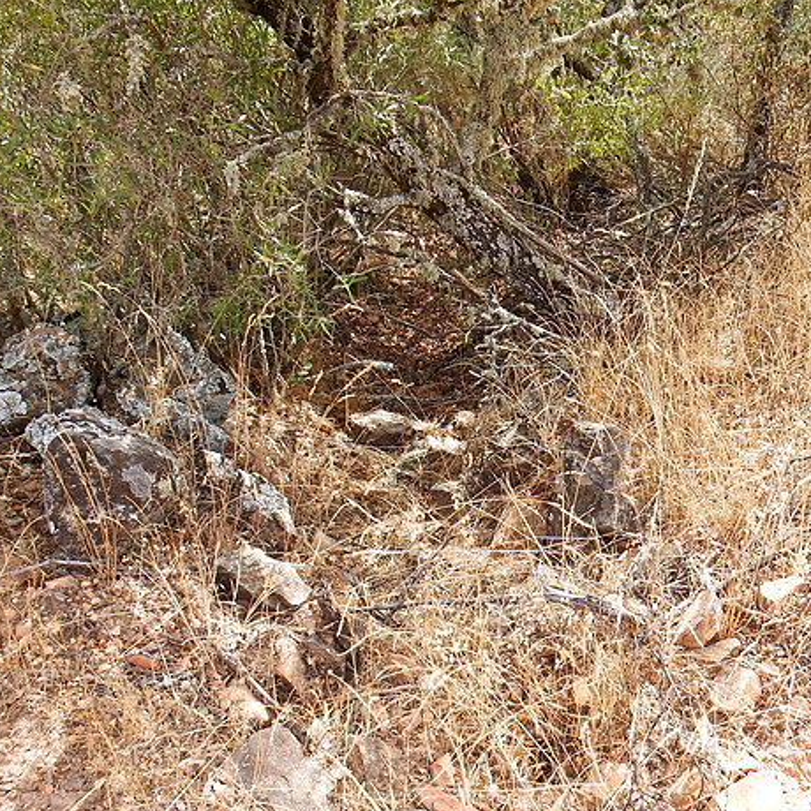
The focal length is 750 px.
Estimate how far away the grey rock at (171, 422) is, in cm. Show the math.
Opposite edges: (114, 402), (228, 435)
Actual size ≈ 37.7 cm
Apparent size = √((228 − 114)² + (435 − 402)²) = 119 px
Distance = focal length × actual size ÷ apparent size = 750 × 37.7 ÷ 119 = 237.6 cm
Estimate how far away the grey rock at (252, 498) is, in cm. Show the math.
Opposite edges: (199, 452), (294, 534)
Actual size ≈ 37.5 cm
Apparent size = √((294 − 199)² + (534 − 452)²) = 125 px
Distance = focal length × actual size ÷ apparent size = 750 × 37.5 ÷ 125 = 225.0 cm
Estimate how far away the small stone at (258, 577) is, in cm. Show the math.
Opposite edges: (217, 558), (307, 602)
Actual size ≈ 27.0 cm
Apparent size = √((307 − 217)² + (602 − 558)²) = 100 px
Distance = focal length × actual size ÷ apparent size = 750 × 27.0 ÷ 100 = 202.5 cm
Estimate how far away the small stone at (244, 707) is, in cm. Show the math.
Opposite edges: (224, 686), (262, 726)
Actual size ≈ 12.7 cm
Apparent size = √((262 − 224)² + (726 − 686)²) = 55 px
Distance = focal length × actual size ÷ apparent size = 750 × 12.7 ÷ 55 = 173.2 cm
